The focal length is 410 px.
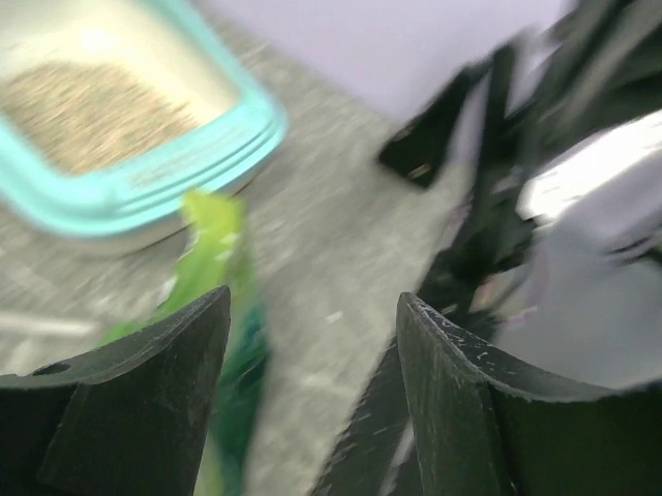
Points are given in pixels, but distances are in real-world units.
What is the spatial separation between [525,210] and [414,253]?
17.5 centimetres

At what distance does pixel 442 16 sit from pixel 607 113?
22.48 inches

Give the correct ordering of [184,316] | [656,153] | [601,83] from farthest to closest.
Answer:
[656,153] > [601,83] > [184,316]

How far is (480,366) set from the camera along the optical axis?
0.266ft

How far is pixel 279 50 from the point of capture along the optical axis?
2.651ft

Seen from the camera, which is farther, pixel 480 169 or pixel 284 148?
pixel 284 148

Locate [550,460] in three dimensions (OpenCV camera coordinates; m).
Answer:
(0.029, 0.027, 0.052)

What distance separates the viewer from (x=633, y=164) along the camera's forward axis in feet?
1.434

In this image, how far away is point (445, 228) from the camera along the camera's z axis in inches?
25.65

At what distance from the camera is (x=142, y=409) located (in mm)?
80

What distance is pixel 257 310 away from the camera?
334mm

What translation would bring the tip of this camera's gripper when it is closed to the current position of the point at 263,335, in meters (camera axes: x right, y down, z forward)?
(-0.050, 0.053, 0.189)

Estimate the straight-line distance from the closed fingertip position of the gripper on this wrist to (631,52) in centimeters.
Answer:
15.9

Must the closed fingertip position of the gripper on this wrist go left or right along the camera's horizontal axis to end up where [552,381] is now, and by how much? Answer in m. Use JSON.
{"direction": "right", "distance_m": 0.045}

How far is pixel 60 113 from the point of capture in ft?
1.777

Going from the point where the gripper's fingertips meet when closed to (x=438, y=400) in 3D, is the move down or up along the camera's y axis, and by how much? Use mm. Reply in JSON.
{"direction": "down", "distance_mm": 17}

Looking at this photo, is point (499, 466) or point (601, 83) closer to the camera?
point (499, 466)

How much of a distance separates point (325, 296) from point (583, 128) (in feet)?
1.240

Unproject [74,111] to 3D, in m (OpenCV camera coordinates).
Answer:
(-0.349, -0.192, 0.549)

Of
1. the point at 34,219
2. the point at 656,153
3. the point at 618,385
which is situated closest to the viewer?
the point at 34,219

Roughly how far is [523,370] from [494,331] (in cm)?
52.4

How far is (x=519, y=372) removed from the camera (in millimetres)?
77

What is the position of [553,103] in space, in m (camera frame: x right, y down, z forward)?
(0.095, -0.062, 0.169)

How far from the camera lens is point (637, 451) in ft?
0.125

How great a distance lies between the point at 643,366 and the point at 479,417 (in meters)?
0.712

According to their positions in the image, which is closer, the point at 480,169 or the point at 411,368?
the point at 411,368

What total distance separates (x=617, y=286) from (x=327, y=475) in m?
0.597
